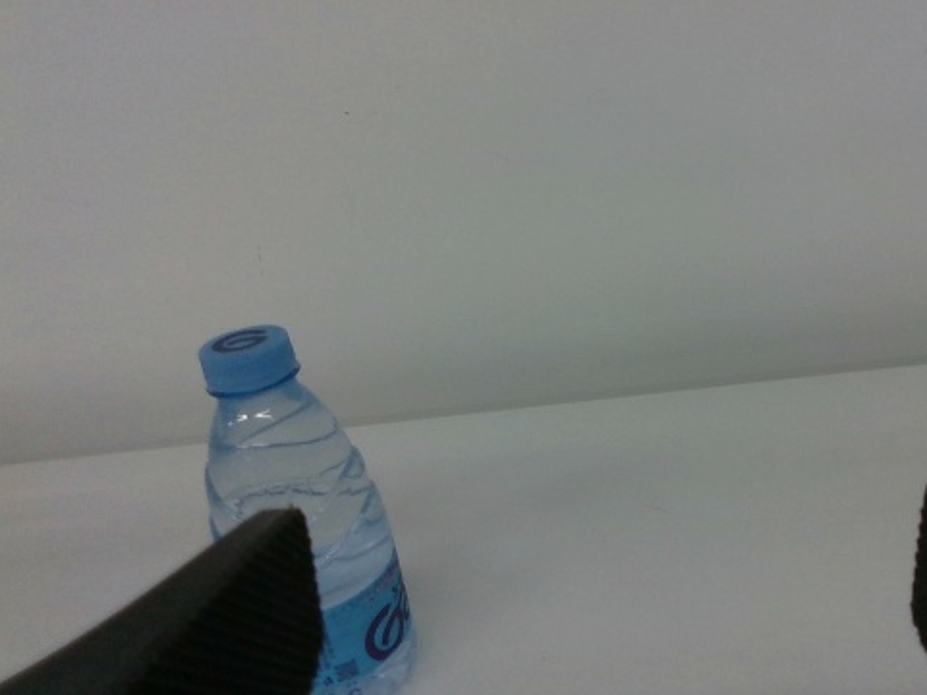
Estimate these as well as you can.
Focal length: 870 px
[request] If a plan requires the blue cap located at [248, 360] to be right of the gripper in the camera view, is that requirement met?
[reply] no
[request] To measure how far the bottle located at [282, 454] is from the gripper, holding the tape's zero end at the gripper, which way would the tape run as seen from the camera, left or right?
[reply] left
